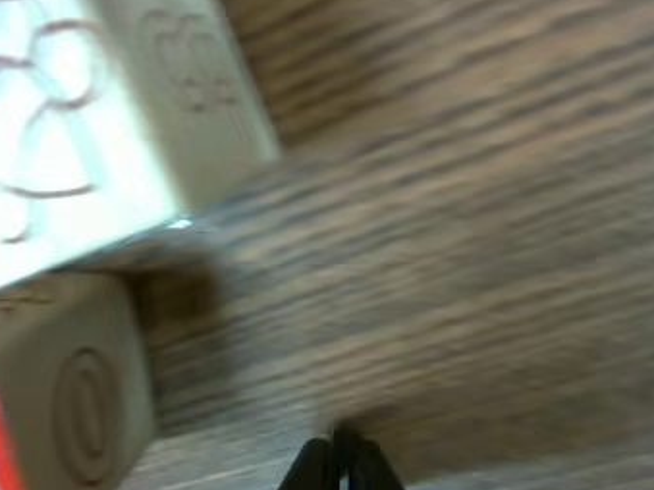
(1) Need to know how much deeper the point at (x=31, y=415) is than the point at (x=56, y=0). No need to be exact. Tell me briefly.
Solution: Close to 2 centimetres.
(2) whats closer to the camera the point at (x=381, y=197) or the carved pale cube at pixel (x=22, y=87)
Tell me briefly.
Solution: The carved pale cube at pixel (x=22, y=87) is nearer the lens.
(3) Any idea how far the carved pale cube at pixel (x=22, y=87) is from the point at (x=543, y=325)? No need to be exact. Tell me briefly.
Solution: Estimated: 7 centimetres.
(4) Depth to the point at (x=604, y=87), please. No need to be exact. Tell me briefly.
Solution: I'd say 7 centimetres.
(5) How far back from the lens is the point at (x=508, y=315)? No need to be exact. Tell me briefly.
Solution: It's 9 centimetres away.
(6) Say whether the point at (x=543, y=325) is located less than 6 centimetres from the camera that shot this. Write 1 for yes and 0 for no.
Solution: 0
